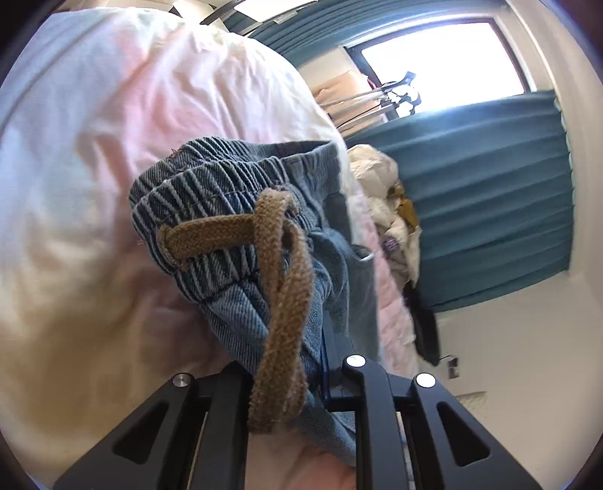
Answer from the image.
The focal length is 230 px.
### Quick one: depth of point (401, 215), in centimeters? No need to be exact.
116

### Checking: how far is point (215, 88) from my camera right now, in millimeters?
181

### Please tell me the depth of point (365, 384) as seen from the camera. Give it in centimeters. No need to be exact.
6

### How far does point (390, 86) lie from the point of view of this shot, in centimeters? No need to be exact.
94

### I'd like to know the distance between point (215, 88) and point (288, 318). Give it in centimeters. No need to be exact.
24

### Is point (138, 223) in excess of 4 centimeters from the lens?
Yes.

